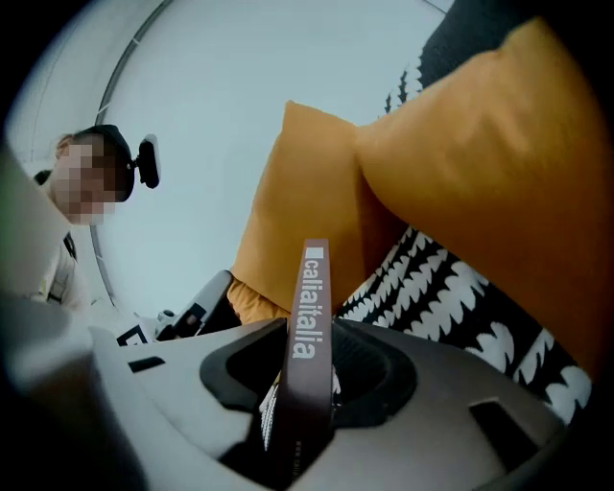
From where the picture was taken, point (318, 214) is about 277 millimeters away.
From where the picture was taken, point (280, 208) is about 291 millimeters away.
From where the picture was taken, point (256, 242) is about 322 millimeters away.
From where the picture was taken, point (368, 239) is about 272 millimeters away.
